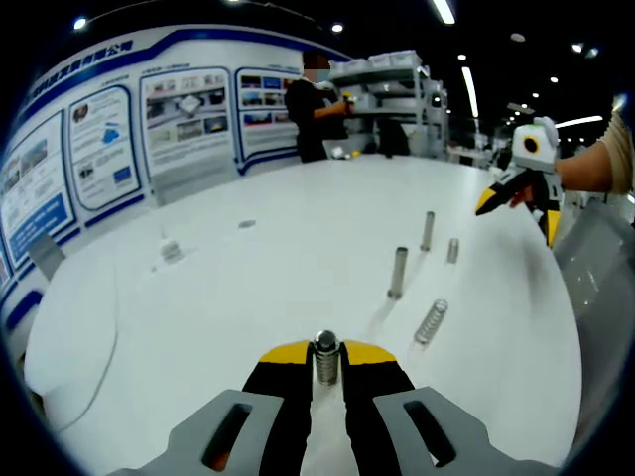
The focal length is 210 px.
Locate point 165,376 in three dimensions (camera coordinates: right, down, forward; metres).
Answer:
(-0.143, 0.122, 0.123)

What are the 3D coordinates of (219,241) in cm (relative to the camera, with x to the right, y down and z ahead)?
(-18.5, -0.2, 35.5)

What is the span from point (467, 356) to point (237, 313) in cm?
22.9

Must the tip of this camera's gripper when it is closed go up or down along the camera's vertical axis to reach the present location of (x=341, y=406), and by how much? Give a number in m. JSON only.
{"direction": "down", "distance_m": 0.057}

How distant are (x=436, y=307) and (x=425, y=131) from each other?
3.054m

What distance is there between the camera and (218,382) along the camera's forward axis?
0.131 m

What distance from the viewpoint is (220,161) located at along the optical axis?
875 millimetres

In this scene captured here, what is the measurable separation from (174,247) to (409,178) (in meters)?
0.772

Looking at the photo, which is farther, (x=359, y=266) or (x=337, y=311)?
(x=359, y=266)

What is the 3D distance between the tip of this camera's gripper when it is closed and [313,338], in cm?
6.5

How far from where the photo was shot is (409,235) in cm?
33.0

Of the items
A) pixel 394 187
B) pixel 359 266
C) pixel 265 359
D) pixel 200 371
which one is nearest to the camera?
pixel 265 359

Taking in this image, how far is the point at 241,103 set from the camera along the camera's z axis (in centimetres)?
174.7

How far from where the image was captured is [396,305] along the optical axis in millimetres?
200

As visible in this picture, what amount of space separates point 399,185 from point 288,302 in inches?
22.19

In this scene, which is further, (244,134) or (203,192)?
(244,134)

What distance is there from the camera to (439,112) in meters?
2.494

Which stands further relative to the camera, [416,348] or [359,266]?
[359,266]

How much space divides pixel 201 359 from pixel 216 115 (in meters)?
2.192

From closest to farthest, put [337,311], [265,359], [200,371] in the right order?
1. [265,359]
2. [200,371]
3. [337,311]

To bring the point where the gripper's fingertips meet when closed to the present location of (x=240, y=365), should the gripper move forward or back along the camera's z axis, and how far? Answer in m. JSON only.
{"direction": "forward", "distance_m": 0.032}

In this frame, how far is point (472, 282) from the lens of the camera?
21.3 cm

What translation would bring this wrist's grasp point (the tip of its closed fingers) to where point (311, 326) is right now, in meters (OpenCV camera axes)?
(-0.013, 0.020, 0.070)

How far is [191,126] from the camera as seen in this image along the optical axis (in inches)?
57.96

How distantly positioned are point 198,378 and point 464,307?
0.877 ft

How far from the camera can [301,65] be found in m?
2.041

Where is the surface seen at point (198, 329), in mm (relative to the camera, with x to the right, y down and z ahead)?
(-127, 91, 180)
